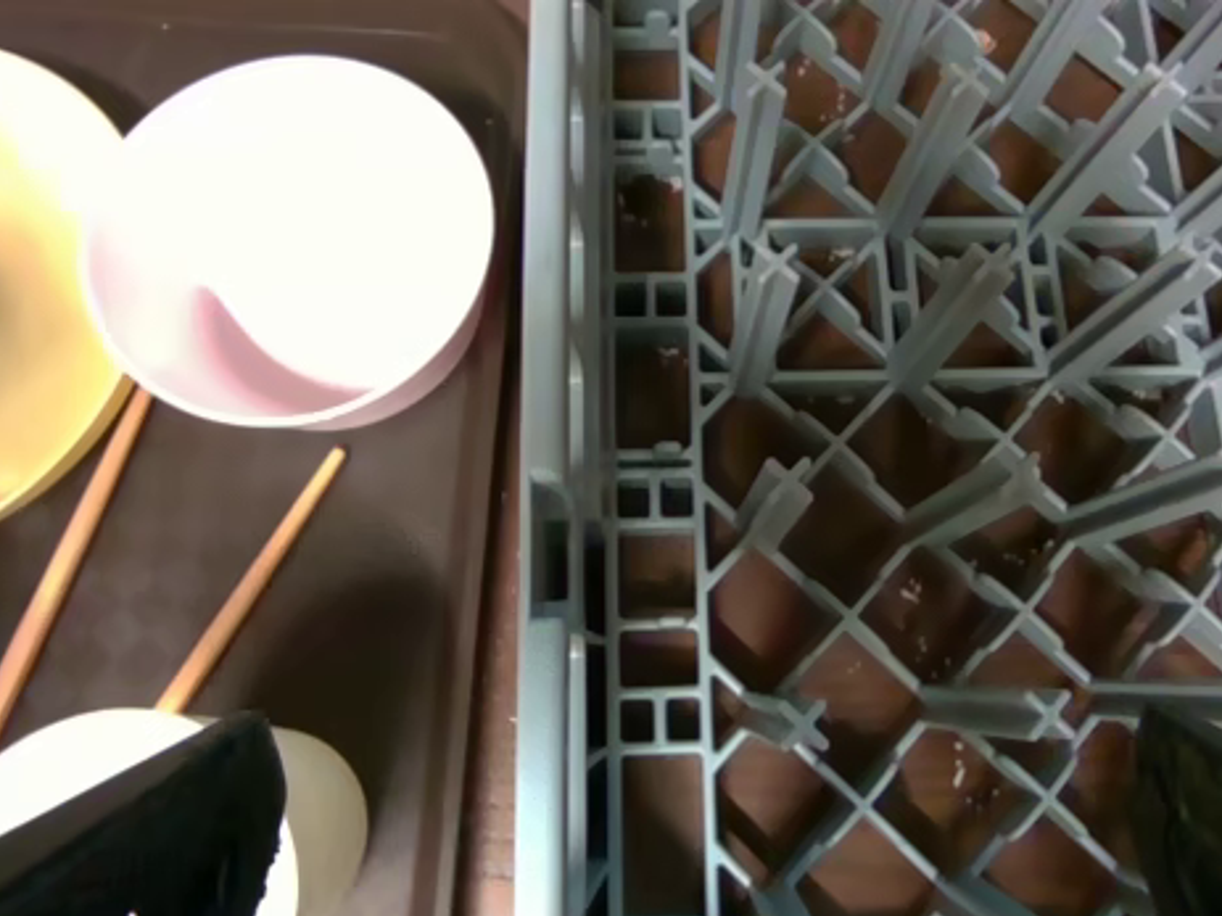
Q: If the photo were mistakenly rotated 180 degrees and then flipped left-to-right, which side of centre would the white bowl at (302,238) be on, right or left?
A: left
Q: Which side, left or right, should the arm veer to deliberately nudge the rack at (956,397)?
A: right
